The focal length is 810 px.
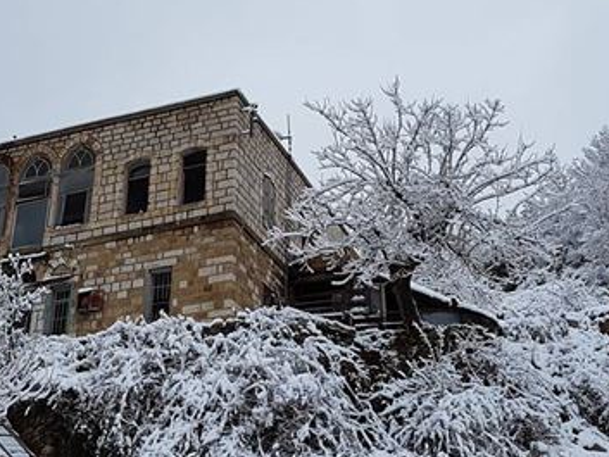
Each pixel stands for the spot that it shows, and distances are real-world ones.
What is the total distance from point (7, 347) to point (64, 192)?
846 centimetres

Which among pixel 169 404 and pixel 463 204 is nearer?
pixel 169 404

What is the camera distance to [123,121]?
21.3 metres

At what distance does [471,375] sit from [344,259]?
18.7 feet

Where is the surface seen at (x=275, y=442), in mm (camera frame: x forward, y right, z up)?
(12472, -469, -3200)

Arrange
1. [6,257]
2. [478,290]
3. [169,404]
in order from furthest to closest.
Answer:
1. [6,257]
2. [478,290]
3. [169,404]

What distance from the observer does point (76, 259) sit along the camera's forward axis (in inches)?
788

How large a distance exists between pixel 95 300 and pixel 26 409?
491 centimetres

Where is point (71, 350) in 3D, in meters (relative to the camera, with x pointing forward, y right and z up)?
(15.02, -4.35, -2.27)

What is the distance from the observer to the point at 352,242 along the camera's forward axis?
1607cm

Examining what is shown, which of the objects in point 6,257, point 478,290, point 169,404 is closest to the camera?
point 169,404

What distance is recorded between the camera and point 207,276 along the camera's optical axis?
18533mm

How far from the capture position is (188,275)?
1871 centimetres

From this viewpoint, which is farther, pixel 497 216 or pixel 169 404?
pixel 497 216

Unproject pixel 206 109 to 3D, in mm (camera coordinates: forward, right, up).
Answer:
(20539, -2535, 3050)

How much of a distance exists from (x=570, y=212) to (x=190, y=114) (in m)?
18.3

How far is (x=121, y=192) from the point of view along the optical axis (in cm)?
2048

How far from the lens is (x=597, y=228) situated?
102 ft

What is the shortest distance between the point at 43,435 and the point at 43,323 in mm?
6039

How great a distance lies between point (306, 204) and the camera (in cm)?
1740

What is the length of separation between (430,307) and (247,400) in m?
4.63

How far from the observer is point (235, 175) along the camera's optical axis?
19.4 metres
